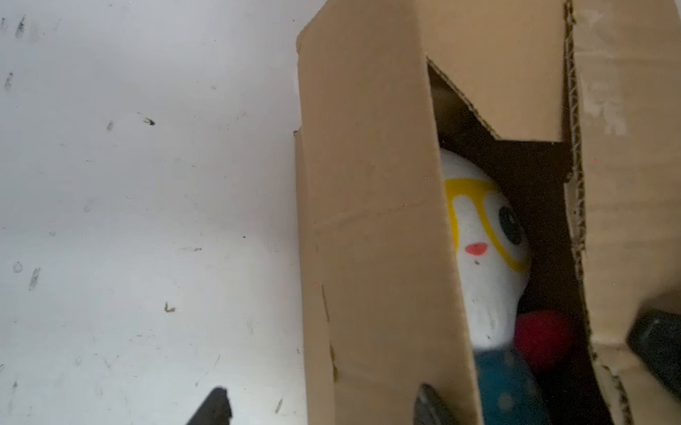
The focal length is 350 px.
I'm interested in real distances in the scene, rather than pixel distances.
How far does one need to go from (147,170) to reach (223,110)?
65 mm

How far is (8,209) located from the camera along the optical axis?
0.192 metres

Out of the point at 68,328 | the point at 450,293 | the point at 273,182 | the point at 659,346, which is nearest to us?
the point at 450,293

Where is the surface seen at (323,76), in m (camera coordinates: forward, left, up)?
(0.151, 0.008, 0.056)

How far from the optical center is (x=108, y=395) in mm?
191

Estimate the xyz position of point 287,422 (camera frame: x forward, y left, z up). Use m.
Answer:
(0.220, 0.034, -0.122)

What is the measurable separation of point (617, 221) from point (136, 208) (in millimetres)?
244

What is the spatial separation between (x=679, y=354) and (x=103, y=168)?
0.934ft

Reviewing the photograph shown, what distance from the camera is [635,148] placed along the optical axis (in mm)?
140

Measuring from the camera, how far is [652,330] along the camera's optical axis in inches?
4.94

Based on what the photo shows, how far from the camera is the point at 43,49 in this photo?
0.215 meters

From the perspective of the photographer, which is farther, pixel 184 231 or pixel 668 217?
pixel 184 231

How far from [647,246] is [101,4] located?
1.095 feet

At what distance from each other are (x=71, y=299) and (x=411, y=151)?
0.206 m

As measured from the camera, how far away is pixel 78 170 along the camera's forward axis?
20.8 cm

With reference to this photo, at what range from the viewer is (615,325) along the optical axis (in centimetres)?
12.9

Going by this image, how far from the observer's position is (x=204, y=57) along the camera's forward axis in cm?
25.1

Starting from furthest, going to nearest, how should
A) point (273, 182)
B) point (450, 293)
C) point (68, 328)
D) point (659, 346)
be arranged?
1. point (273, 182)
2. point (68, 328)
3. point (659, 346)
4. point (450, 293)

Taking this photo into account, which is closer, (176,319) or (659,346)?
(659,346)

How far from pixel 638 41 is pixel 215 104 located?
0.234m

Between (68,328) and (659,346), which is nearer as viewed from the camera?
(659,346)

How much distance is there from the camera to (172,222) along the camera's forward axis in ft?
0.723

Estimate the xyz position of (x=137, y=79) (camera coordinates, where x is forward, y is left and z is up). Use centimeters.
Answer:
(23.1, 14.1, 8.6)
